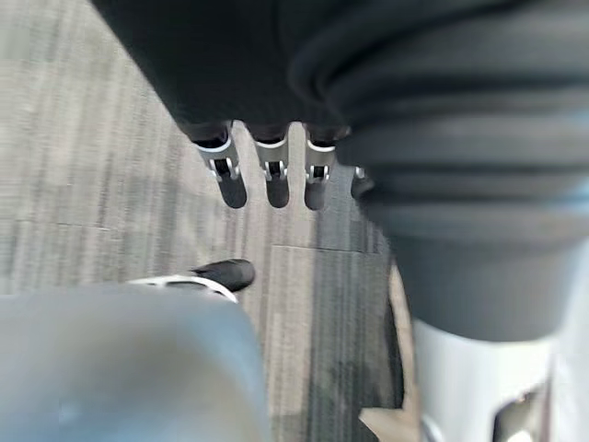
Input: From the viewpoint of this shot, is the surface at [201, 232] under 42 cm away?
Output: No.
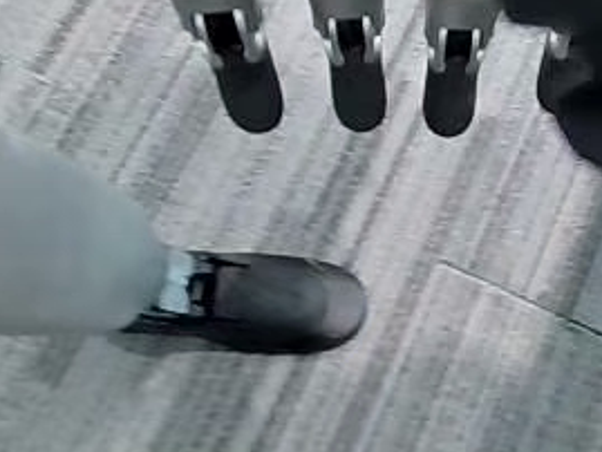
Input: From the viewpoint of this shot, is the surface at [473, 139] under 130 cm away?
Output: Yes.
